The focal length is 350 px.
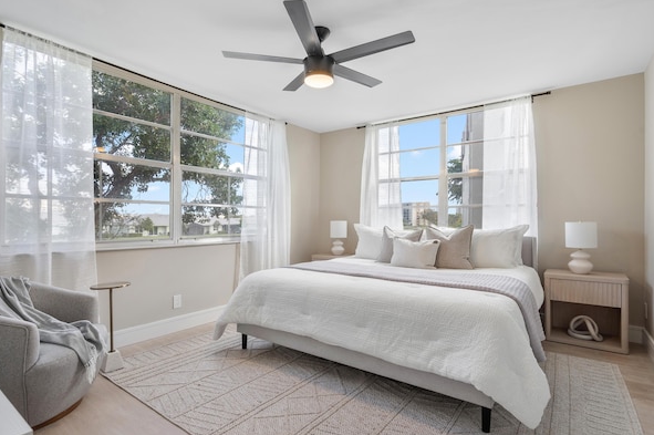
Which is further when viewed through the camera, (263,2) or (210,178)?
(210,178)

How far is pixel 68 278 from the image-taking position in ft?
8.96

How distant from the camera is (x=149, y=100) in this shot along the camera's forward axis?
3.46 meters

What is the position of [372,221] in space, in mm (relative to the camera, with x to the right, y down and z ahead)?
(623, 62, 4731)

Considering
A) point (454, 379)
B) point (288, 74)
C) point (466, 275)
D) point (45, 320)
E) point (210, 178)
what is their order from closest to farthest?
1. point (454, 379)
2. point (45, 320)
3. point (466, 275)
4. point (288, 74)
5. point (210, 178)

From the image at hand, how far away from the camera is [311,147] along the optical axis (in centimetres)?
534

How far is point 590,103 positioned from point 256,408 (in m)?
4.04

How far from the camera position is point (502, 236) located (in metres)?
3.39

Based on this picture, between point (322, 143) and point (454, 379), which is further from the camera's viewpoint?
point (322, 143)

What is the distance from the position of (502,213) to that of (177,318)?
143 inches

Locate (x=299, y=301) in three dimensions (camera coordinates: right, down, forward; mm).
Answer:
(-203, 618, 2527)

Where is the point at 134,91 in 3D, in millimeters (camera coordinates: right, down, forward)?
(-1850, -1212, 3342)

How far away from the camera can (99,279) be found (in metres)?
2.98

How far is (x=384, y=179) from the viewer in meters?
4.73

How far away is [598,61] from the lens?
2986mm

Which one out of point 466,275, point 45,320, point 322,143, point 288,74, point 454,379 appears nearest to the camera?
point 454,379

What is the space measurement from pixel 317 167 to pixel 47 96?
342 cm

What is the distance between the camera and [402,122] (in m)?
4.65

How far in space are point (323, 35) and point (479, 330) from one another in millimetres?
2212

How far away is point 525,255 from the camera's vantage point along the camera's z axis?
3570 millimetres

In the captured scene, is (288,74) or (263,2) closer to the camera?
(263,2)

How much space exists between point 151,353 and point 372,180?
3273 millimetres

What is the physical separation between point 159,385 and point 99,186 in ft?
6.00
